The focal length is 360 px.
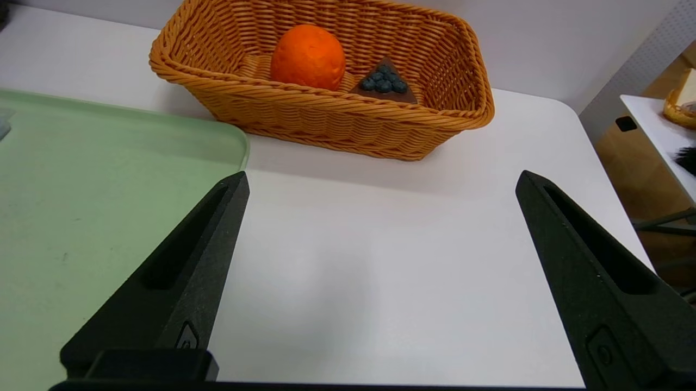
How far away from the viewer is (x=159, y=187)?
12.23 inches

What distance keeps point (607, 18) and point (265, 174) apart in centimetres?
43.6

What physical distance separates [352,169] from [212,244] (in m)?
0.278

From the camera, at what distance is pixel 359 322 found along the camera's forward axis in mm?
265

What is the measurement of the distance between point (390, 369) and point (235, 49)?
1.246 ft

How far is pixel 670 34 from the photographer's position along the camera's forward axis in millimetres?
1097

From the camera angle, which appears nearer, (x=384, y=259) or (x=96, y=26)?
(x=384, y=259)

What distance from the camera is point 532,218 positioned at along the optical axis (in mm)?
117

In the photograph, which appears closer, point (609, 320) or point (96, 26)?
point (609, 320)

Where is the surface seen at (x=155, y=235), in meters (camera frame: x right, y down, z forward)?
(-0.156, 0.028, 0.282)

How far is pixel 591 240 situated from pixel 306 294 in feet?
0.699

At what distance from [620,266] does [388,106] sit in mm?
226

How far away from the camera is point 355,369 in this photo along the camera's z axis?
0.244 meters

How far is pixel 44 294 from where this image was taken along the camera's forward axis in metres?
0.242

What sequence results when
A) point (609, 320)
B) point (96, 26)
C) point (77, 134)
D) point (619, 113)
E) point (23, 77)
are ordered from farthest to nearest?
point (619, 113) → point (96, 26) → point (23, 77) → point (77, 134) → point (609, 320)

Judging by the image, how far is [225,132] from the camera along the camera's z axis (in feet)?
1.156

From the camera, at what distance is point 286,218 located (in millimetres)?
314

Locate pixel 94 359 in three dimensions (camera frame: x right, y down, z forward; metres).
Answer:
(-0.044, 0.027, 0.060)

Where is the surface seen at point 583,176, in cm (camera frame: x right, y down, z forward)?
(27.2, -2.9, 41.2)

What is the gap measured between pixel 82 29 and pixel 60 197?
0.900 feet

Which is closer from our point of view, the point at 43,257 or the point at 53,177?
the point at 43,257

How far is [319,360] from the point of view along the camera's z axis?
0.799 feet

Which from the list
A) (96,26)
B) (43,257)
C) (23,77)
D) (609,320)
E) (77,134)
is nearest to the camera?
(609,320)
